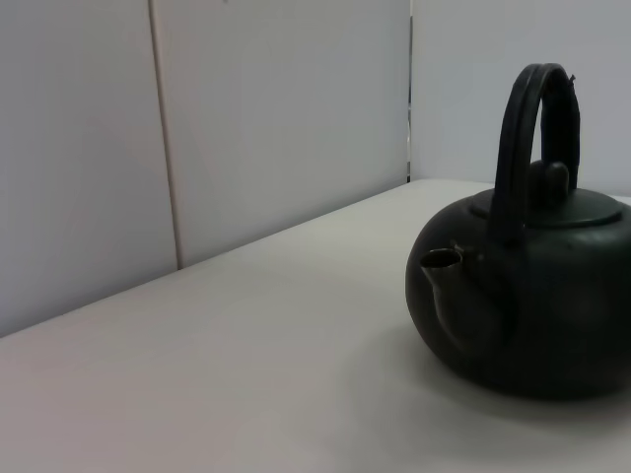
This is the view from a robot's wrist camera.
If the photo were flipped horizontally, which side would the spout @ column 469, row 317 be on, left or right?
left
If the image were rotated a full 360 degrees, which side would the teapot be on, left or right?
right
